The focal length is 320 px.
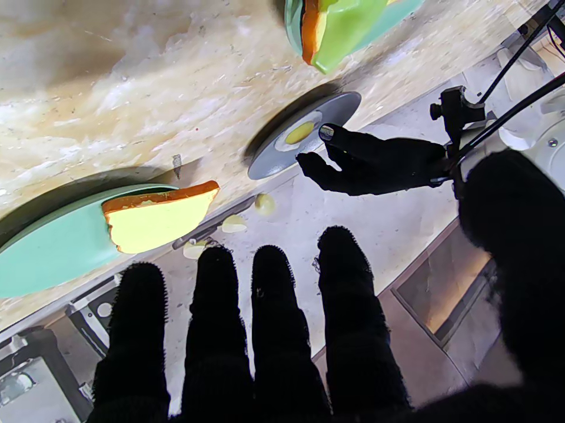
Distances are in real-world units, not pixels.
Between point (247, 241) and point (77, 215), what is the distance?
0.368 metres

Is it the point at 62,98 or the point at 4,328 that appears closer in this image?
the point at 62,98

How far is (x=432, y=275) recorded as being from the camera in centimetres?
69.0

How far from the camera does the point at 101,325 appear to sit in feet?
1.630

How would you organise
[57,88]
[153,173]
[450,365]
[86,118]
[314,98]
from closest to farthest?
[57,88] < [86,118] < [153,173] < [314,98] < [450,365]

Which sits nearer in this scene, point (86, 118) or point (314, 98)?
point (86, 118)

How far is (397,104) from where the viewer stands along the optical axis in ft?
2.327

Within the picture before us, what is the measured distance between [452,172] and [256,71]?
8.61 inches

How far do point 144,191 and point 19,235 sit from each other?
0.094 metres

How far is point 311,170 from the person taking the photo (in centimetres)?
41.2

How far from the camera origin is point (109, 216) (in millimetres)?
296

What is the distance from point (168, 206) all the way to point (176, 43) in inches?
6.83

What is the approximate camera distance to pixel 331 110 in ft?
1.389

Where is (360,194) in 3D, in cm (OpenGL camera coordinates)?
(9.5, 2.1, -38.6)

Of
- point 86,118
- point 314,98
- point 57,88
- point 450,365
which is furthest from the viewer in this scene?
point 450,365

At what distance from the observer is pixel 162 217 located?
338 millimetres

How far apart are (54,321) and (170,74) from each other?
453mm

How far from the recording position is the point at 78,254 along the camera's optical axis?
335 millimetres

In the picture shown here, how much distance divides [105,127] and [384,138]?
688 mm

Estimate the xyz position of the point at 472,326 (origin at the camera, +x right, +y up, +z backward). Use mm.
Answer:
(404, -246, -656)

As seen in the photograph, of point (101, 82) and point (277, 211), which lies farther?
point (277, 211)

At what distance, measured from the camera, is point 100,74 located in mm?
169

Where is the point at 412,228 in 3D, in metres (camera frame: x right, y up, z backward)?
(0.303, -0.040, -0.731)
